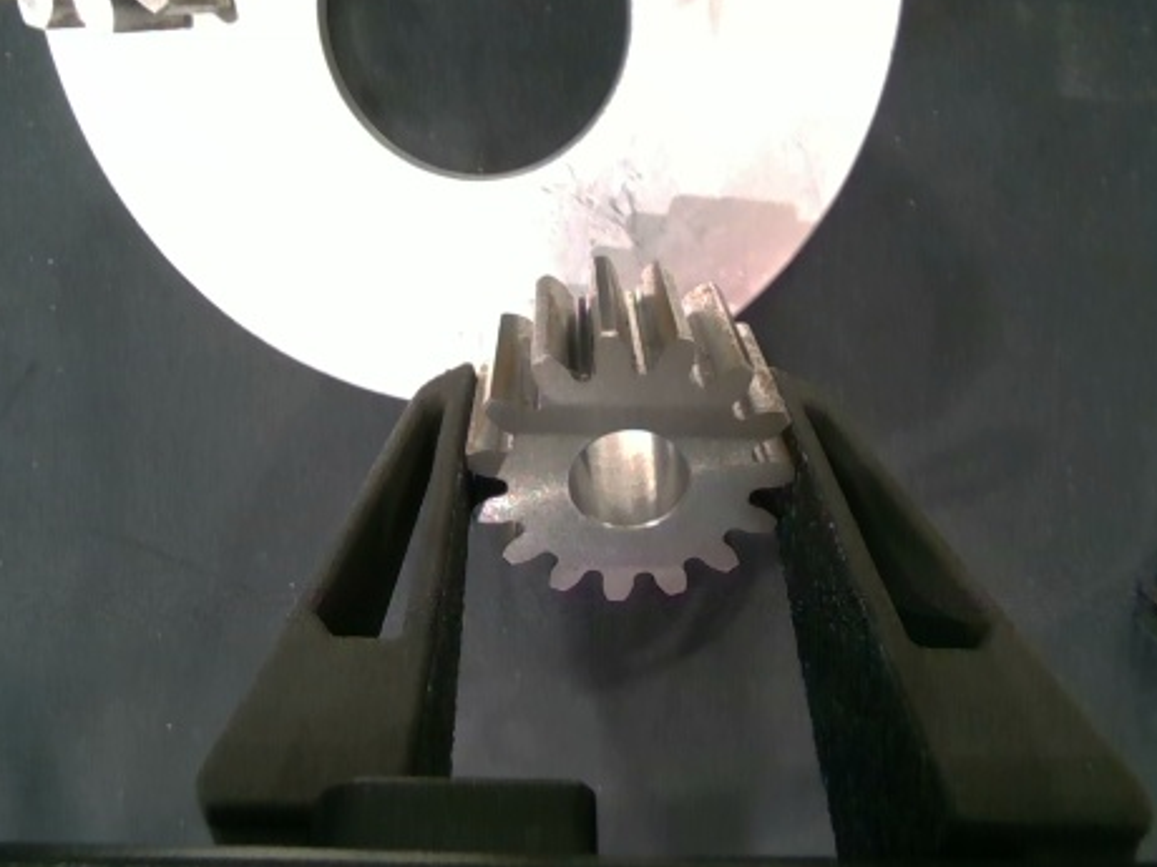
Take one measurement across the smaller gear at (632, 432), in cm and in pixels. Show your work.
Real size ≈ 4.0 cm
Opposite edges: (476, 402), (790, 464)
Apparent size = √((790 - 476)² + (464 - 402)²) = 320 px
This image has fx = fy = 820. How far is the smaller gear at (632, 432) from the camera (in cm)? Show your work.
Distance = focal length × real size / apparent size = 820 × 4.0 / 320 = 10.2 cm
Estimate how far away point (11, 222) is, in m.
0.153
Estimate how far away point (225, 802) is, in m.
0.065
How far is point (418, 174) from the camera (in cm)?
14.8
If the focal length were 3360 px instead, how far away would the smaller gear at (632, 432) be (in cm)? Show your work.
Distance = focal length × real size / apparent size = 3360 × 4.0 / 320 = 42.0 cm
